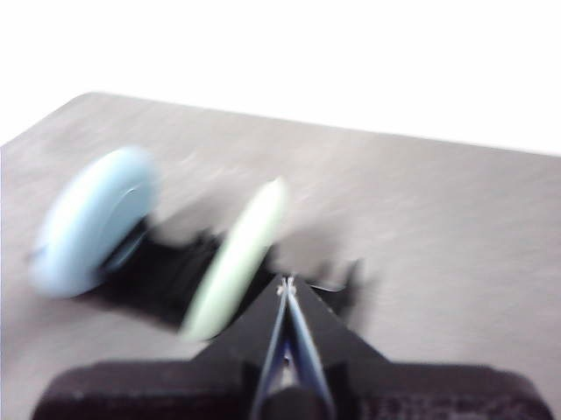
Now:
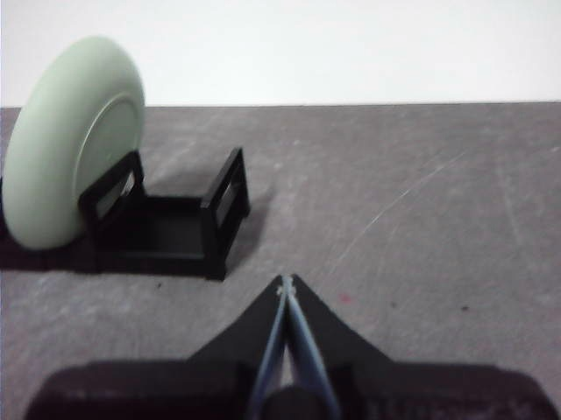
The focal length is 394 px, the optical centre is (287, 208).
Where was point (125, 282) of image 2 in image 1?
hidden
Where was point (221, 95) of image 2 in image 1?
[336, 112]
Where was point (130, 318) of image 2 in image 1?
hidden
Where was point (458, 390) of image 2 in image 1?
on the gripper
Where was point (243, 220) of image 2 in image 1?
[348, 306]
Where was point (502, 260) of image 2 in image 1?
out of view
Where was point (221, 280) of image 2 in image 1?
hidden
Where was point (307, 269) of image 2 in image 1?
hidden
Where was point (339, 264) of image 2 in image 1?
hidden
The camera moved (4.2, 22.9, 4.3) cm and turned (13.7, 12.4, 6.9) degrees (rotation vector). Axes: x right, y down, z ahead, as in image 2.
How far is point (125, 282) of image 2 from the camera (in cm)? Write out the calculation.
Match in image 1: hidden, so can't triangulate
Depth ≈ 35.4 cm
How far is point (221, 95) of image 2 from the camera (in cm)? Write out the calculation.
Match in image 1: (336, 112)
Lens distortion: small
Without the rotation = (336, 112) rotated by (-13.7, -12.4, -6.9) degrees = (244, 208)
Disparity in y = 208 − 95 = 113 px
Pixels from centre = 208 − 208 = 0 px
Depth = (focal length × move down − pixels from centre × move ahead) / disparity = (394 × 22.9 − 0 × 4.3) / 113 = (9022.6 − 0) / 113 = 9022.6 / 113 = 79.8 cm
